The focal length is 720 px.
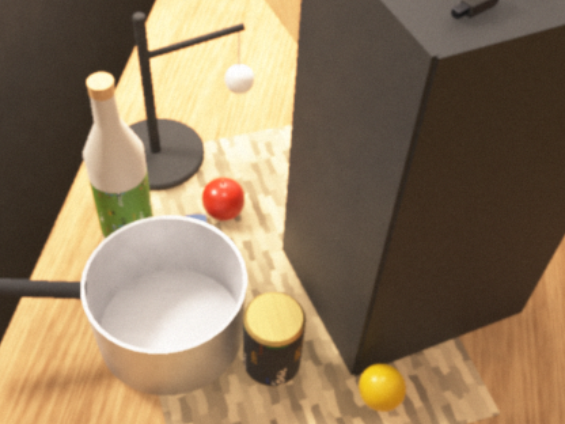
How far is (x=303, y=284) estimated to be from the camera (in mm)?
1005

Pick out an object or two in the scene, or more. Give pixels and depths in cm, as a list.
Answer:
- ball (382, 387): 86.2 cm
- plug (476, 3): 56.9 cm

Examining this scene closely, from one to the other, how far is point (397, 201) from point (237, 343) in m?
0.340

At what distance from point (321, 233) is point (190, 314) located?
225 millimetres

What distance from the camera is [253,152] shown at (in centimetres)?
117.6

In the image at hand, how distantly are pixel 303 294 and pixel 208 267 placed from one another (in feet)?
0.450

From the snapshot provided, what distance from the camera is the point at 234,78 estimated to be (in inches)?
42.07

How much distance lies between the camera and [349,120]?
2.321 feet

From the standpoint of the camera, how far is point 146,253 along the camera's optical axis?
0.976 metres

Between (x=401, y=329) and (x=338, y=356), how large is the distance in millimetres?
107

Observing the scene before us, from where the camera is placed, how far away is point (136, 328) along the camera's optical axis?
953 millimetres

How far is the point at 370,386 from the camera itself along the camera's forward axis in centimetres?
86.8

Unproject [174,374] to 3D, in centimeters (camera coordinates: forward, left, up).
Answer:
(85.4, 12.9, -19.3)

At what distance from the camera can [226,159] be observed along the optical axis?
1164 millimetres

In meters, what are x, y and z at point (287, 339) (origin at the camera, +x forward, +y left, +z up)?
(0.833, -0.005, -0.146)
